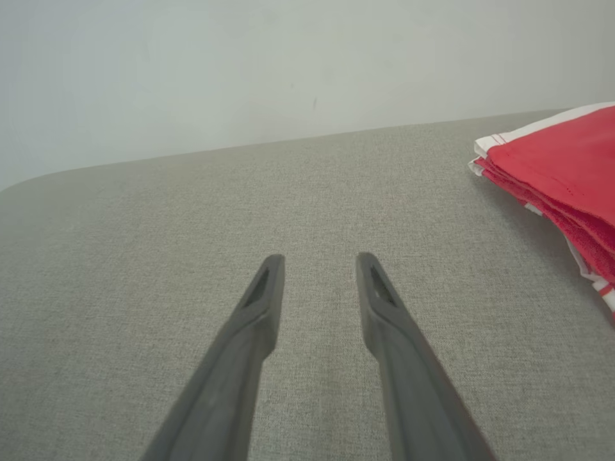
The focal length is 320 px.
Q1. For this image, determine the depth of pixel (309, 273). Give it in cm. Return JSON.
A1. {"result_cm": 22.7}

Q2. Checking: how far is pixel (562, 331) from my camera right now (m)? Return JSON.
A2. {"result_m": 0.156}

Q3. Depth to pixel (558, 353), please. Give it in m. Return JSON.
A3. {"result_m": 0.150}

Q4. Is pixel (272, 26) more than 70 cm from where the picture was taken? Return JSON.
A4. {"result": false}

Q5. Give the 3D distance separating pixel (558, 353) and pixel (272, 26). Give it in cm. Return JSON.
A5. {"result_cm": 56.2}

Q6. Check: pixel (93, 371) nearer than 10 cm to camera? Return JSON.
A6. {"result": false}

